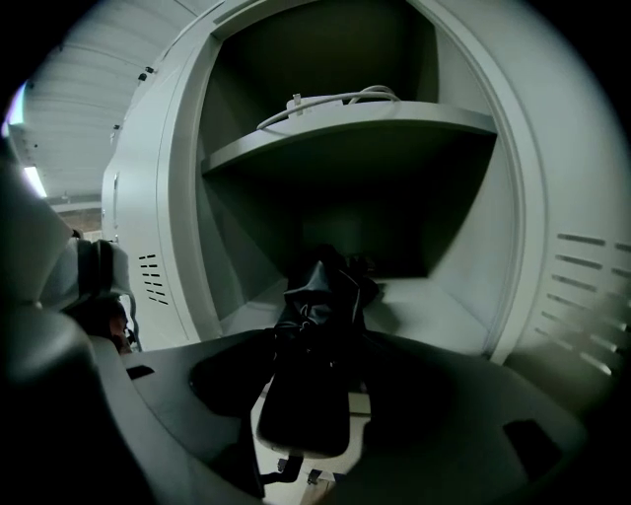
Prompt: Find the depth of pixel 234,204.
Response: ~20.2 centimeters

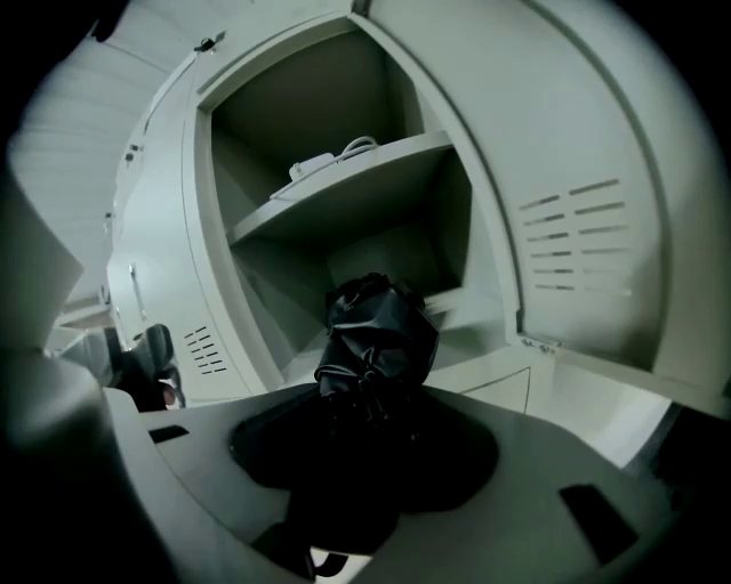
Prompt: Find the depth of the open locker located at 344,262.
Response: ~53.8 centimeters

